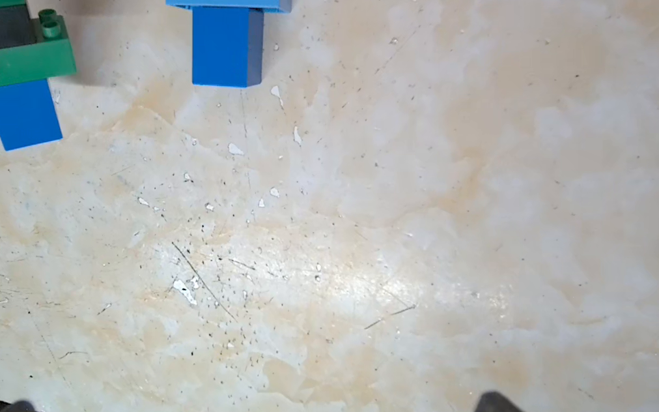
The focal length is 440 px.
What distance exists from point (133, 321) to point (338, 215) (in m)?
0.175

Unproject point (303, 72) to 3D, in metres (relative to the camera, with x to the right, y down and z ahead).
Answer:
(-0.017, -0.073, 0.253)

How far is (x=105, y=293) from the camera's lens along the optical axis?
312 millimetres

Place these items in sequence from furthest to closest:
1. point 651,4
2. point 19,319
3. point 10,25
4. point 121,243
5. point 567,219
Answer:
point 19,319
point 121,243
point 567,219
point 651,4
point 10,25

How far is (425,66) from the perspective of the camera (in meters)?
0.246

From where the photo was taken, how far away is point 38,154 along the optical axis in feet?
0.944

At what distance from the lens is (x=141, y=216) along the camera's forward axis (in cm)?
29.1

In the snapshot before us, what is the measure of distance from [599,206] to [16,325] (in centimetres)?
41.6

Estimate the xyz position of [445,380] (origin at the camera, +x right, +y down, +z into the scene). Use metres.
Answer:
(0.068, 0.099, 0.296)

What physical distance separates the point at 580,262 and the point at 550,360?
5.7 cm

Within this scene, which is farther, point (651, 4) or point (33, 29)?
point (651, 4)

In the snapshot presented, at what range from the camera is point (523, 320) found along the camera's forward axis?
0.916ft

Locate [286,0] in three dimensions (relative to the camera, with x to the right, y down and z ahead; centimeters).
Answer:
(-2.4, -10.4, 22.9)

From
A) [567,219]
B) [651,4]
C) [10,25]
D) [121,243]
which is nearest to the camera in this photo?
[10,25]

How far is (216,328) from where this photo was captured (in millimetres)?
308

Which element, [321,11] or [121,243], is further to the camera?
[121,243]

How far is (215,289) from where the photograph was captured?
30.0 cm

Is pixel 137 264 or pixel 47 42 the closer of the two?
pixel 47 42

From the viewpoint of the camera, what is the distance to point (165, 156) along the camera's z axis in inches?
10.90

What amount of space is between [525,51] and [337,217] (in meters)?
0.129

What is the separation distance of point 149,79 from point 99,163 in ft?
0.229

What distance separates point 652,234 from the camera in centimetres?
25.8

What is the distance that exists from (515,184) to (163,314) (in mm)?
242
